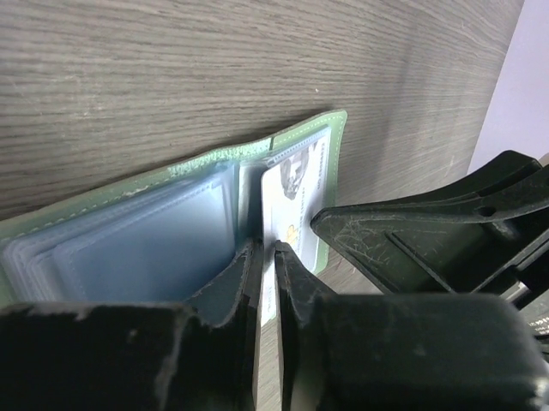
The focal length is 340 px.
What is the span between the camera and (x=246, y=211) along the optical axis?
136 millimetres

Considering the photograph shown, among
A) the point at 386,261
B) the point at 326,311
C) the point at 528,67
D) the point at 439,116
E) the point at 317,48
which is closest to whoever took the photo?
the point at 326,311

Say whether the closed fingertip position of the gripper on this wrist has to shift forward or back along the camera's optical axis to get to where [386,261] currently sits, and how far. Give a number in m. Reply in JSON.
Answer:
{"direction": "forward", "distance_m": 0.023}

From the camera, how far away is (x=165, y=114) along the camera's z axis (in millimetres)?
103

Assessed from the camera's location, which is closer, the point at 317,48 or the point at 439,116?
the point at 317,48

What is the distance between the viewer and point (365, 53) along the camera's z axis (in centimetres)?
17.9

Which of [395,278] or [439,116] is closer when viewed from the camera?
[395,278]

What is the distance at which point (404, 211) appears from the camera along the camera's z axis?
16.5 centimetres

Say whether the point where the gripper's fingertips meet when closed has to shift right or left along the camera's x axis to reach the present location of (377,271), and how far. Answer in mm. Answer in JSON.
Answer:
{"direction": "right", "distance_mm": 56}

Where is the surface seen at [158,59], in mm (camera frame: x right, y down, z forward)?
(-34, -42, 96)

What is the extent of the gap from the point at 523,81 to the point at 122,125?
0.568 metres

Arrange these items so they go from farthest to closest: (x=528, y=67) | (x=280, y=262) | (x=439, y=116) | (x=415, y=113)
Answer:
(x=528, y=67) > (x=439, y=116) > (x=415, y=113) > (x=280, y=262)

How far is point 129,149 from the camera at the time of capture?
98 mm

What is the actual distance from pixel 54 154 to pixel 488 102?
539 millimetres

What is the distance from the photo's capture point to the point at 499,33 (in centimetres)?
38.4

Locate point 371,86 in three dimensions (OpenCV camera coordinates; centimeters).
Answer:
(5.6, -7.1, 19.5)

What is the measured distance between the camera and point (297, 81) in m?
0.144

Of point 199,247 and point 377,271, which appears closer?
point 199,247

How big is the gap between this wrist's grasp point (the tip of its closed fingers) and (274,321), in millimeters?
71

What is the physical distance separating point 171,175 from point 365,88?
132 millimetres

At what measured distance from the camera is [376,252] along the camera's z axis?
0.171 meters

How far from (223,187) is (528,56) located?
543mm

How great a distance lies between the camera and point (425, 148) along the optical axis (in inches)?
12.31

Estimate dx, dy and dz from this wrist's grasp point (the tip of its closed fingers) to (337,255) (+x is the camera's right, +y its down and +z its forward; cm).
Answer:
(4.7, 1.6, 9.0)

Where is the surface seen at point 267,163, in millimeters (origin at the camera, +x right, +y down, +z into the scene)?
(-3, -17, 130)

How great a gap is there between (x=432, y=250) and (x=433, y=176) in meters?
0.227
